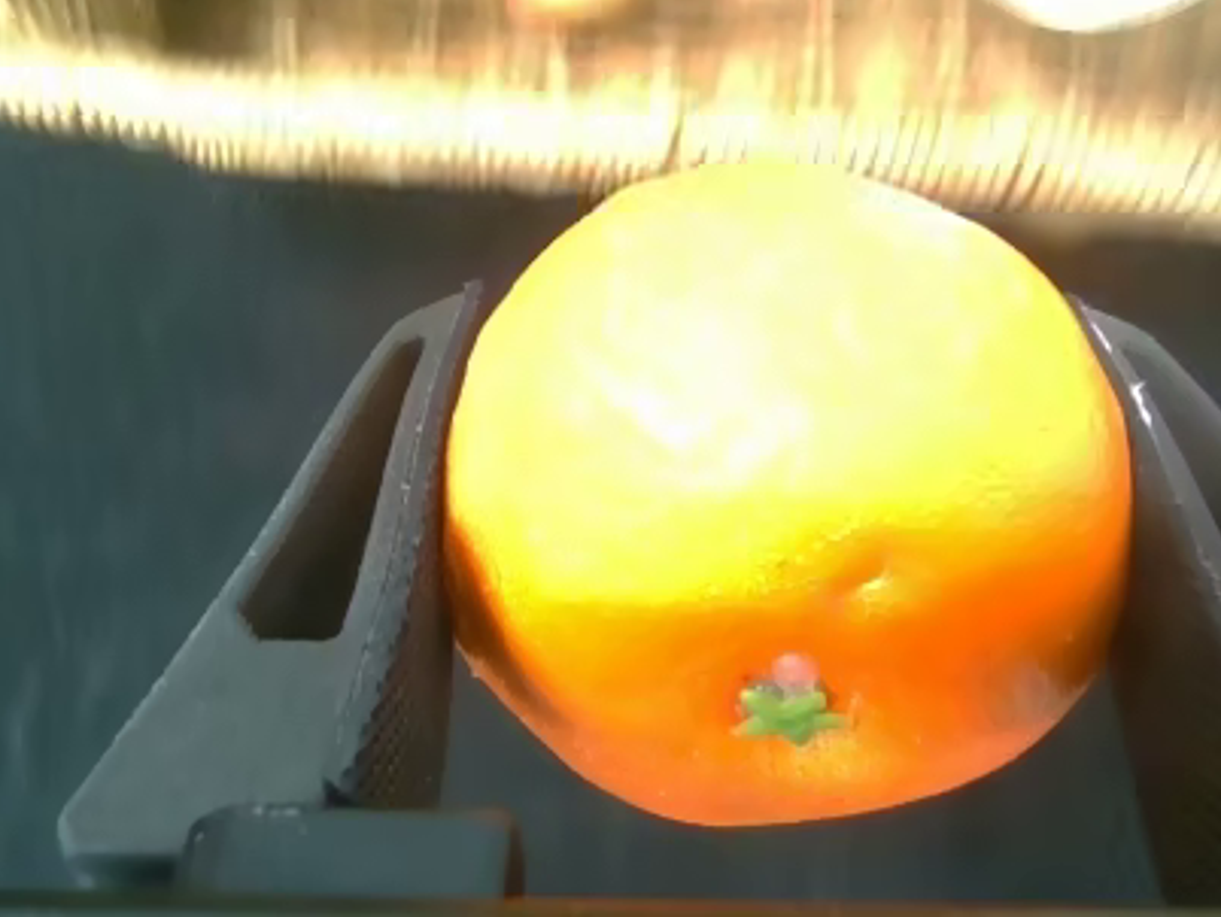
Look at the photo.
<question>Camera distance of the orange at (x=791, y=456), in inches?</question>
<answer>3.4 in</answer>
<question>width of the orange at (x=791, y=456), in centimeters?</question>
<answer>6.9 cm</answer>
